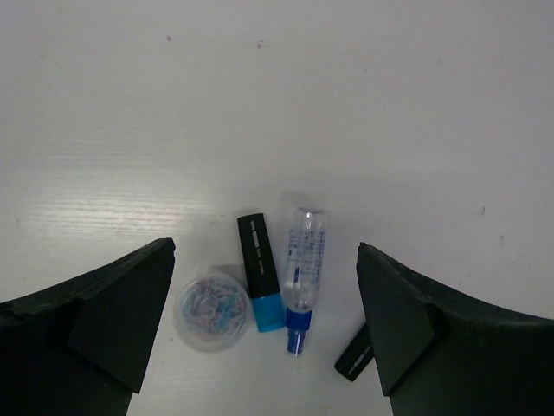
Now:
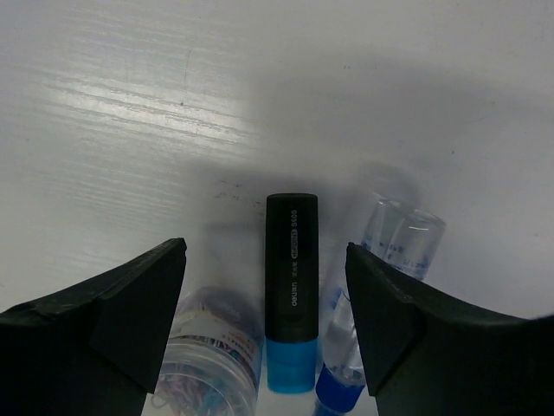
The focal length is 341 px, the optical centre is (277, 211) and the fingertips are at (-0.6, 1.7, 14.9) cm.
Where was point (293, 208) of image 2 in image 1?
[251, 220]
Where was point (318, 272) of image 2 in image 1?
[271, 252]
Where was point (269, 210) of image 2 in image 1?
[240, 225]
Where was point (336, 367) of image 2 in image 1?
[293, 304]
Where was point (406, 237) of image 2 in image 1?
[314, 224]
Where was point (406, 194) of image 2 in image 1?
[307, 201]
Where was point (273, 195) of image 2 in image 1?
[240, 217]
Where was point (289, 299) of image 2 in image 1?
[259, 270]
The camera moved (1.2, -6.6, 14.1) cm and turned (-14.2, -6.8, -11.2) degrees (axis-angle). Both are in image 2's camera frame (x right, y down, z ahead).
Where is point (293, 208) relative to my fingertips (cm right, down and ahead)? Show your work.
In image 1: (251, 220)
Lens distortion: small
Without the rotation = (251, 220) rotated by (14.2, 6.8, 11.2) degrees = (298, 133)
Parallax in y = 133 - 208 = -75 px
Pixels from centre = 133 - 211 = -78 px
Depth = (focal length * move down - pixels from centre * move ahead) / parallax = (341 * (-6.6) - (-78) * 14.1) / (-75) = (-2250.6 - (-1099.8)) / (-75) = -1150.8 / (-75) = 15.3 cm
Right of the camera = (x - centre x) * depth / focal length = (293 - 277) * 15.3 / 341 = 0.7 cm
Down from the camera = (y - centre y) * depth / focal length = (208 - 211) * 15.3 / 341 = -0.1 cm
Offset = (right, down, depth) - fingertips = (0.7, -0.1, 15.3) - (-0.6, 1.7, 14.9) = (1.3, -1.8, 0.4) cm
Between the fingers? no
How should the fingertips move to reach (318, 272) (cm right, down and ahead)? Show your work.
In image 1: (271, 252)
Lens distortion: small
Without the rotation = (271, 252) rotated by (14.2, 6.8, 11.2) degrees = (312, 170)
Parallax in y = 170 - 272 = -102 px
Pixels from centre = 170 - 211 = -41 px
Depth = (focal length * move down - pixels from centre * move ahead) / parallax = (341 * (-6.6) - (-41) * 14.1) / (-102) = (-2250.6 - (-578.1)) / (-102) = -1672.5 / (-102) = 16.4 cm
Right of the camera = (x - centre x) * depth / focal length = (318 - 277) * 16.4 / 341 = 2.0 cm
Down from the camera = (y - centre y) * depth / focal length = (272 - 211) * 16.4 / 341 = 2.9 cm
Offset = (right, down, depth) - fingertips = (2.0, 2.9, 16.4) - (-0.6, 1.7, 14.9) = (2.6, 1.2, 1.5) cm
Between the fingers? no
